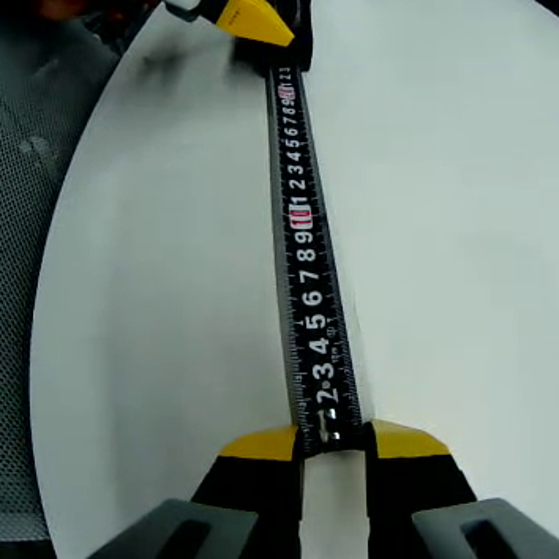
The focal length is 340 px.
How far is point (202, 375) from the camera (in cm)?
13.7
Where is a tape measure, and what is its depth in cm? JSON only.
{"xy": [319, 365], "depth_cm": 12.4}
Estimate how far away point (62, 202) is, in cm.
18.4
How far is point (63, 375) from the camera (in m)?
0.136
